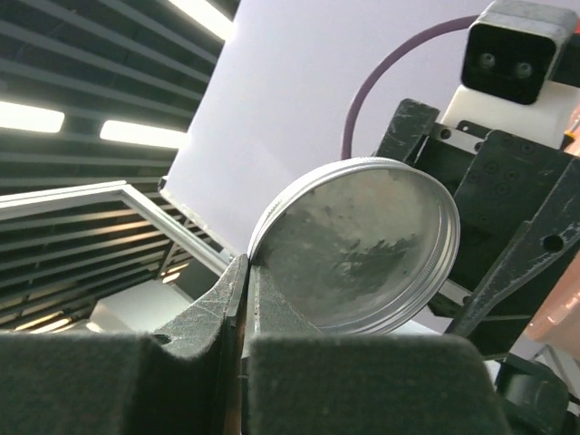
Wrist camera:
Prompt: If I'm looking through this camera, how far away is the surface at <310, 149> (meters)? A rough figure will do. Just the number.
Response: 0.84

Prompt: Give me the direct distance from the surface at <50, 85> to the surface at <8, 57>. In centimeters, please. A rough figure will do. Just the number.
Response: 26

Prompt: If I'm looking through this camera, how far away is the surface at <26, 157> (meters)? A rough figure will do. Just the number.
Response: 2.20

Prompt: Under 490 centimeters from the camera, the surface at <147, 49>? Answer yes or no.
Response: yes

